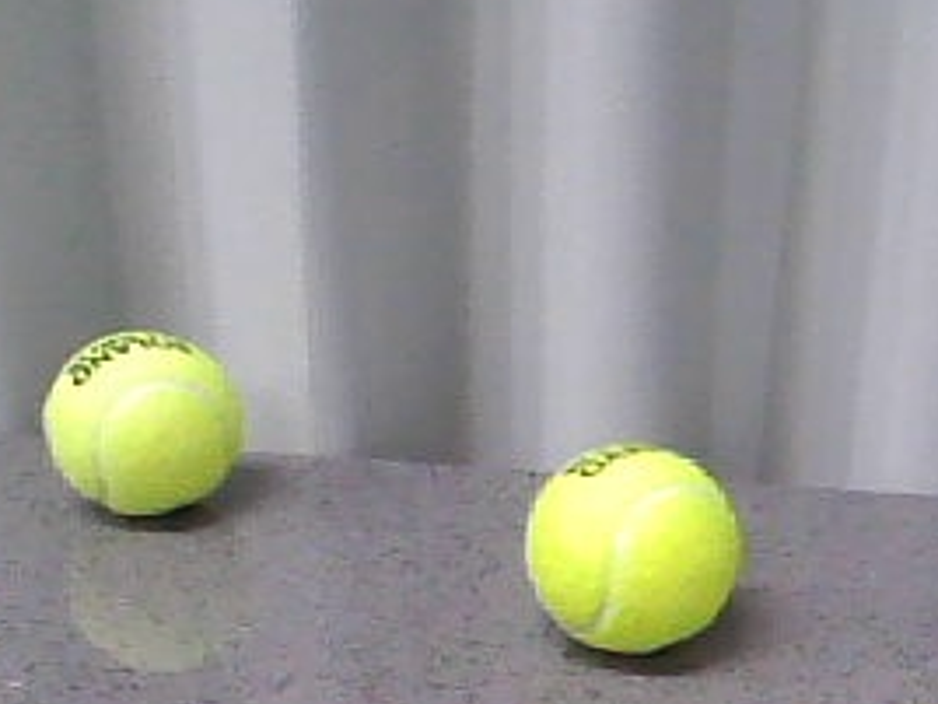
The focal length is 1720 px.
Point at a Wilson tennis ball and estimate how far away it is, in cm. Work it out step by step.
Location: (145, 415)
Edges: (62, 375), (229, 471)
Size in pixels = sqrt((229 - 62)^2 + (471 - 375)^2) = 193 px
Physical size ≈ 6.7 cm
Depth = focal length * physical size / size in pixels = 1720 * 6.7 / 193 = 59.7 cm
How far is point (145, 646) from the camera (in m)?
0.553
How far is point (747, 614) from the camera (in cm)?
58.9
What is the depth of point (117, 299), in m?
0.719
